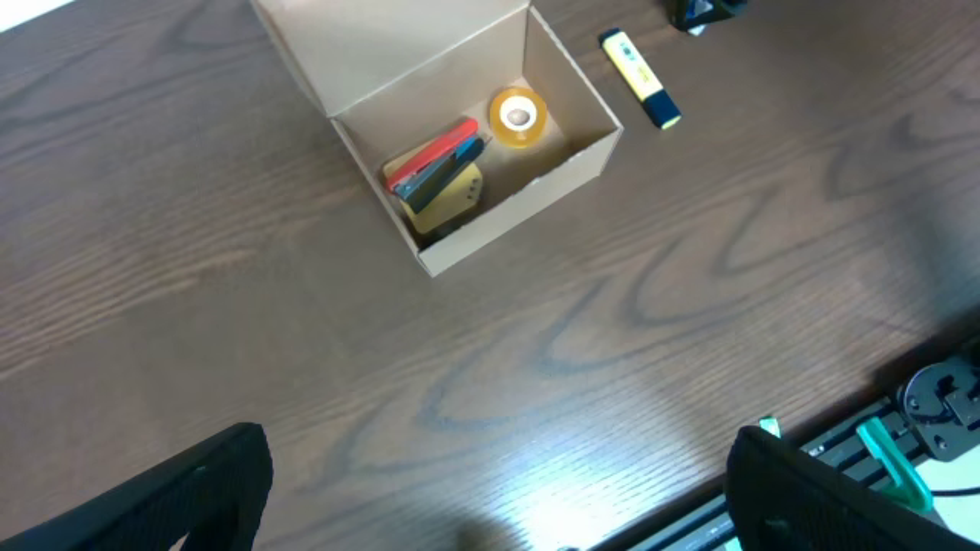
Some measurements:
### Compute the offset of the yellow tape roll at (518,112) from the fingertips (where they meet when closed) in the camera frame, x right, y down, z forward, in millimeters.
(25, -194, 392)

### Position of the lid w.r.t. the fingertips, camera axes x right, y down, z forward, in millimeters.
(-112, -230, 318)

